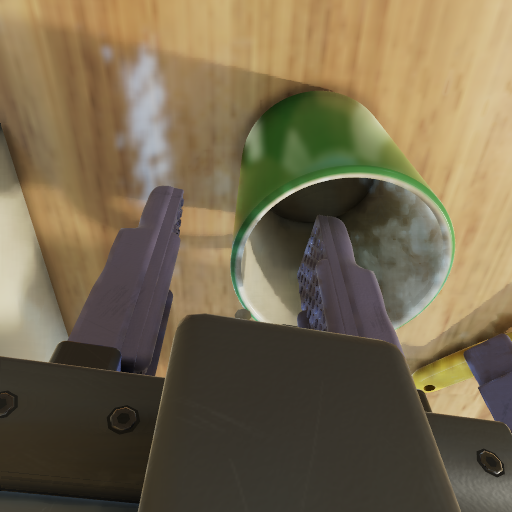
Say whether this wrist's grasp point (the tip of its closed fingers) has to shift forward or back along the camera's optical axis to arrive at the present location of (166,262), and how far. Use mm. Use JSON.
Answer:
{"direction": "back", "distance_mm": 44}

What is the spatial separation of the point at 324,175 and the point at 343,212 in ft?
0.373

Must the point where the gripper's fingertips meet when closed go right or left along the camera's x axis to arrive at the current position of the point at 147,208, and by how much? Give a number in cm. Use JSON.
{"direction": "left", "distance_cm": 2.9}

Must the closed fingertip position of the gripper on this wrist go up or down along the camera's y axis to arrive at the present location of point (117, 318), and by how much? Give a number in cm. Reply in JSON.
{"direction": "down", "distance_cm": 2.2}

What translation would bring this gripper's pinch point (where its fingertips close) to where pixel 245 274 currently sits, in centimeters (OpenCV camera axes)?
(0.0, 1.5, 0.9)

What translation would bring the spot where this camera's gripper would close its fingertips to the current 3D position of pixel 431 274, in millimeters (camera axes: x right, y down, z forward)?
(70, 15, 3)

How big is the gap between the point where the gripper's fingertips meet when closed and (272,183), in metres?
0.025

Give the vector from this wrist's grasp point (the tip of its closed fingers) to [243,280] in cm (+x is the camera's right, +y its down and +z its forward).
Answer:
(0.0, 1.7, 0.2)

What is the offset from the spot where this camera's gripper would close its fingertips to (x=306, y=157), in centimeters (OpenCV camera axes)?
(2.1, -2.5, -1.5)

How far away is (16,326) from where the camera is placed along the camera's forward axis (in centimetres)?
23.9

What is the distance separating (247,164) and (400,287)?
0.269 ft

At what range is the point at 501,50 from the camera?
0.653ft

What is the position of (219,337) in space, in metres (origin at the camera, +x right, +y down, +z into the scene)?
(-0.004, 0.010, 0.053)

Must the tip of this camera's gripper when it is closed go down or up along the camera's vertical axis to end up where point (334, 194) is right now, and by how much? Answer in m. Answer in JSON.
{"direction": "up", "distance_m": 0.026}

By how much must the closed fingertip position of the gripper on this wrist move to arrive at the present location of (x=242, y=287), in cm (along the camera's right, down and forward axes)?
(-0.1, 2.0, 0.1)

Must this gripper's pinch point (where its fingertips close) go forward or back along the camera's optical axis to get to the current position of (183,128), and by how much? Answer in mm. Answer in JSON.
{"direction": "forward", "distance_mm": 62}

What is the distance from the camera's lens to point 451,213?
0.250 metres

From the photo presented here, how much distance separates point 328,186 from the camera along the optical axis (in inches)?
9.14

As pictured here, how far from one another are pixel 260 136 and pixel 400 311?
0.311 ft

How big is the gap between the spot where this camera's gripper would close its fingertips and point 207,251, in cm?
11.1
